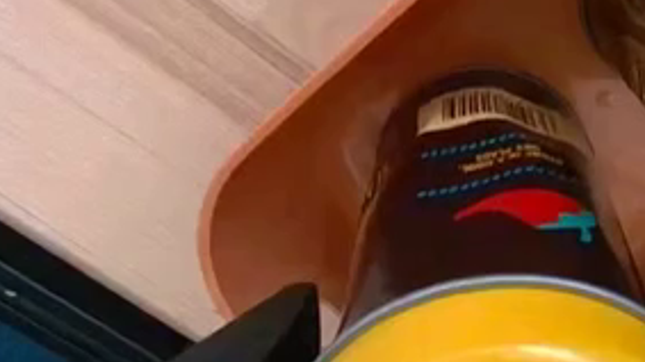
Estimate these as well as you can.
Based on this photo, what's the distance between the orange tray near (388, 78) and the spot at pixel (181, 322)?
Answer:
Just about 9.9 centimetres.
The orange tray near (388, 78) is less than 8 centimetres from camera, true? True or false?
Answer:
false
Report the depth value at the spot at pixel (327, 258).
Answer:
19.2 centimetres.
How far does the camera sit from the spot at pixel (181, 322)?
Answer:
22.5 centimetres, roughly.
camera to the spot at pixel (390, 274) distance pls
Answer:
That's 8.8 centimetres.
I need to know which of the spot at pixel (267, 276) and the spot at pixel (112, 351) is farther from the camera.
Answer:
Farther: the spot at pixel (112, 351)
